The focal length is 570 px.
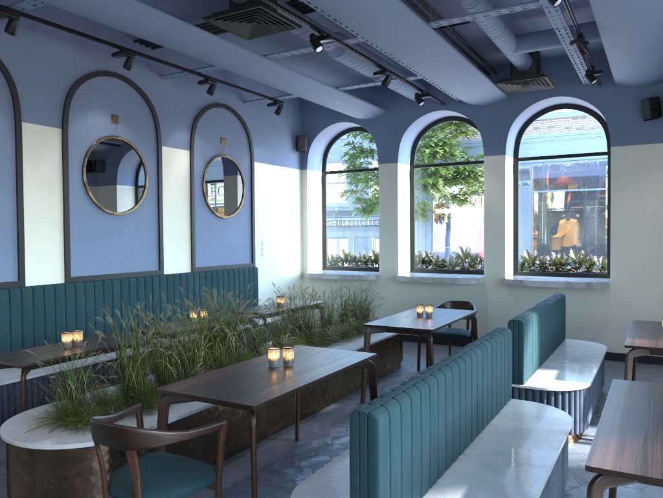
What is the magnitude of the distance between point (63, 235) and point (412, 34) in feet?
12.7

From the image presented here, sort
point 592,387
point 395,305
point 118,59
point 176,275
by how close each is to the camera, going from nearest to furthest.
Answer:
point 592,387, point 118,59, point 176,275, point 395,305

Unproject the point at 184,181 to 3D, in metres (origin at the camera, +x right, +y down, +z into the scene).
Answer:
(-1.83, -0.84, 7.17)

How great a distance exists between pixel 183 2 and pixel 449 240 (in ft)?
16.6

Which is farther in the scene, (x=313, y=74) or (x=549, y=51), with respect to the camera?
(x=313, y=74)

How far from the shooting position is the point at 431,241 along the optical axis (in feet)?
29.3

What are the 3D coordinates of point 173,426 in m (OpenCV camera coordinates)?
(-1.00, 1.13, 3.66)

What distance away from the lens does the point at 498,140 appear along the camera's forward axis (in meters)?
7.88

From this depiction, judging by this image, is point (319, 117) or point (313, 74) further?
point (319, 117)

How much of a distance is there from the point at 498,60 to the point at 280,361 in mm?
5569

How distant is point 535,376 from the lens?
4.67 m

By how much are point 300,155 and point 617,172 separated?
4.71 metres

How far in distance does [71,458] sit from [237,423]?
1280mm

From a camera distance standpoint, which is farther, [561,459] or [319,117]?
[319,117]

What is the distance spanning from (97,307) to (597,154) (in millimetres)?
6521

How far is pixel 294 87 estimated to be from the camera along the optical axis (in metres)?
6.93

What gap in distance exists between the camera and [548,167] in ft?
26.4

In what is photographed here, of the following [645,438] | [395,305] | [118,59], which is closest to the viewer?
[645,438]

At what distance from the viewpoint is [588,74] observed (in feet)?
21.0

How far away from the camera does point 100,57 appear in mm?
6087

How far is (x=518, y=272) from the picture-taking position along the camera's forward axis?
27.1 feet

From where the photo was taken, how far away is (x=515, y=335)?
4.41 metres

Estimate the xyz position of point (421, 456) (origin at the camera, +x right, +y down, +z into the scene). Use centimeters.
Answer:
(39, 91, 252)
